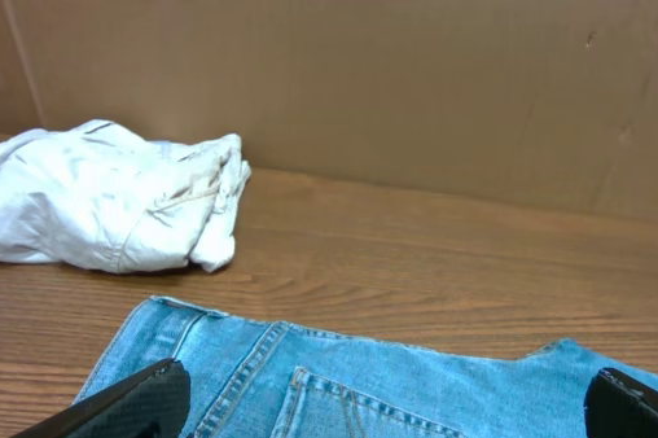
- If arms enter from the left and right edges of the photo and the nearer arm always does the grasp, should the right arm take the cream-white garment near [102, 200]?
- no
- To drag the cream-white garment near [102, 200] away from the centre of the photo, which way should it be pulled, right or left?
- left
